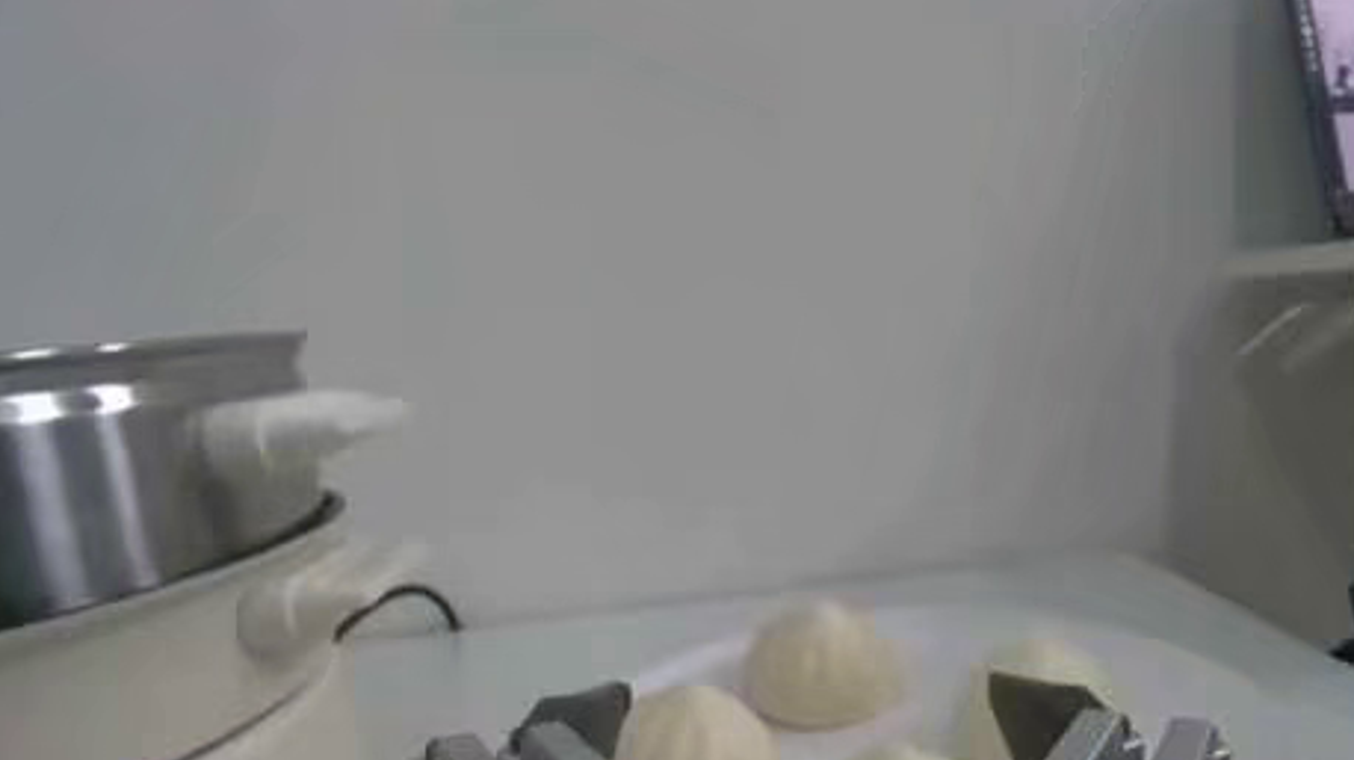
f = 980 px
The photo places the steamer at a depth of 29.1 cm.
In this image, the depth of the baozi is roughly 50.8 cm.
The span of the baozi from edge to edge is 8.6 cm.
